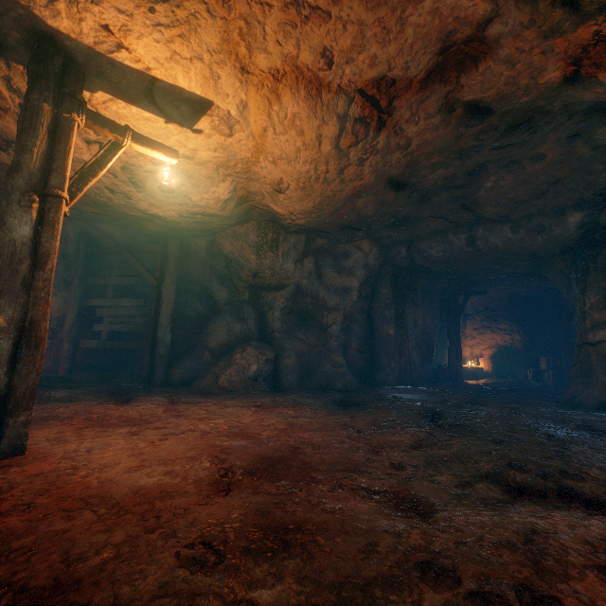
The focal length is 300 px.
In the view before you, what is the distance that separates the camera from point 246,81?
15.6 feet

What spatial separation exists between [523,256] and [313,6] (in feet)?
31.7

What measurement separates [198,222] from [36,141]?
450cm

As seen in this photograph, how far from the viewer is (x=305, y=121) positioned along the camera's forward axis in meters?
5.10

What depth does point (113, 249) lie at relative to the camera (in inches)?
385

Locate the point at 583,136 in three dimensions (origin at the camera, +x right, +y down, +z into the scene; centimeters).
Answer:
(506, -299, 546)

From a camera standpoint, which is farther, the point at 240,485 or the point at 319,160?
the point at 319,160

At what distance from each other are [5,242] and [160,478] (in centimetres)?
298

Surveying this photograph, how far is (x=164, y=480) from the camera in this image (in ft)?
8.50

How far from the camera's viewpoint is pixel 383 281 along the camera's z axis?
11.7 metres

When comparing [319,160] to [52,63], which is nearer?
[52,63]

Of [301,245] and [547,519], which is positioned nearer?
[547,519]

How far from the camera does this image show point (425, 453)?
141 inches

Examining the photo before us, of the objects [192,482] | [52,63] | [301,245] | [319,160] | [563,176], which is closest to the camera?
[192,482]

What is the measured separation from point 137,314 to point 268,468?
26.6ft

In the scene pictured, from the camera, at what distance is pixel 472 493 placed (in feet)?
8.73

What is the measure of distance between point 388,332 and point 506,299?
953 cm

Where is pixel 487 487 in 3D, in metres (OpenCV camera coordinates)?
(1.70, 1.70, 2.80)

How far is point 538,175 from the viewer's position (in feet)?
22.0

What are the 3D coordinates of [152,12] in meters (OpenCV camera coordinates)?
(-1.76, -3.41, 3.56)

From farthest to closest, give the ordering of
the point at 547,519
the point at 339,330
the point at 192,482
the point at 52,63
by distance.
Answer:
the point at 339,330 → the point at 52,63 → the point at 192,482 → the point at 547,519

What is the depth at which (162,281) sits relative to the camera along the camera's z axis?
932 centimetres

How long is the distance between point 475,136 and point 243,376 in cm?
722
